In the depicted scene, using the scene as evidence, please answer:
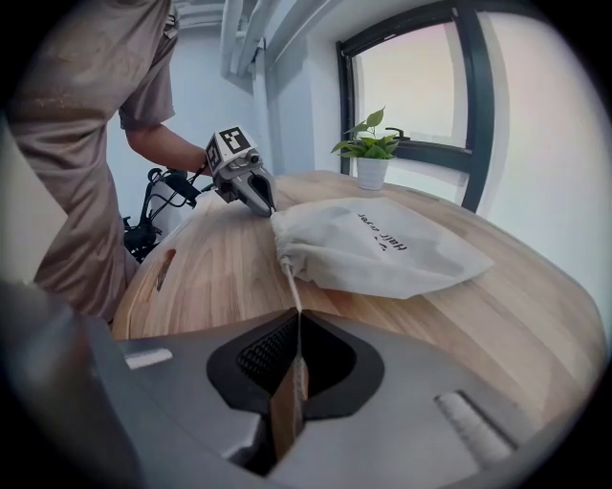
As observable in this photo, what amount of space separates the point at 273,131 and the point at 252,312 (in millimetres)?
1781

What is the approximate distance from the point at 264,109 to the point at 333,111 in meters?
0.73

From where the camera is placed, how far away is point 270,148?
4.264 feet

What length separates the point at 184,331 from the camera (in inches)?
3.73

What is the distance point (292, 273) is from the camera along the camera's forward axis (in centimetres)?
14.9

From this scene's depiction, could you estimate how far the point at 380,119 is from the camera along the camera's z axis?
0.929ft

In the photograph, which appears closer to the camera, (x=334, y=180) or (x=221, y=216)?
(x=221, y=216)

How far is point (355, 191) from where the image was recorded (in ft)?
1.35

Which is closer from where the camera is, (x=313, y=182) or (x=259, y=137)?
(x=313, y=182)

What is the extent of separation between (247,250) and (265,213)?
0.10m

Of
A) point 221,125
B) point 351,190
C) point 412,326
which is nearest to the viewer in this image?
point 412,326

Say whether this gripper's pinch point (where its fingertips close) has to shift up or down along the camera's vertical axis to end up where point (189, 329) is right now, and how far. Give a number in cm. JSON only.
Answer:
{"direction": "down", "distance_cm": 2.6}

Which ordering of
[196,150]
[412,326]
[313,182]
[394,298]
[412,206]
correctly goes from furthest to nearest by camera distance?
1. [313,182]
2. [412,206]
3. [196,150]
4. [394,298]
5. [412,326]

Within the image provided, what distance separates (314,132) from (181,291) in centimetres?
110.7

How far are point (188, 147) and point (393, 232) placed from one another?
0.43m

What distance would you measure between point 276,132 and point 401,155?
1.30 metres

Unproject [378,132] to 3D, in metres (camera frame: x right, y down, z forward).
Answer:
(0.492, -0.725, 0.760)

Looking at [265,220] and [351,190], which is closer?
[265,220]

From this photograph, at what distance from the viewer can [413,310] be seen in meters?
0.10

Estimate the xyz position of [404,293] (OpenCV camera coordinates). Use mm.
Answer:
(93, 49, 114)

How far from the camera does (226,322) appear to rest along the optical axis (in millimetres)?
108

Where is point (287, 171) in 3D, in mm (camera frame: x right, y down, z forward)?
(-179, -756, 1462)

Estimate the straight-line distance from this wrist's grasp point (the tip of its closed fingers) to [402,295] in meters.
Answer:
0.10

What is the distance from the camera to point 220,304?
0.404 ft

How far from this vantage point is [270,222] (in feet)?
0.88

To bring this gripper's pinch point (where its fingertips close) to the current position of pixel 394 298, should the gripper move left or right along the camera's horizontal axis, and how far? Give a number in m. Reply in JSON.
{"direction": "right", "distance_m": 0.093}

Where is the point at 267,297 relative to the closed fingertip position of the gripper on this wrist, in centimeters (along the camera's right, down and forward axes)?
(-2.8, 0.1, 2.4)
